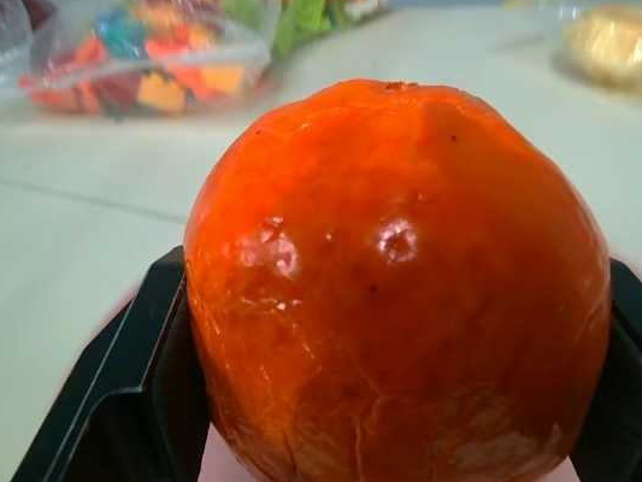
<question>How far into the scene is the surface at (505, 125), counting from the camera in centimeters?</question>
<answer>6.6 cm.</answer>
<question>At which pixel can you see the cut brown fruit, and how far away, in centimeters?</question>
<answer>No cut brown fruit visible.</answer>
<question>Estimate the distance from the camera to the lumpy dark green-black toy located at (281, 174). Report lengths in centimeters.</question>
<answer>Not in the image.</answer>
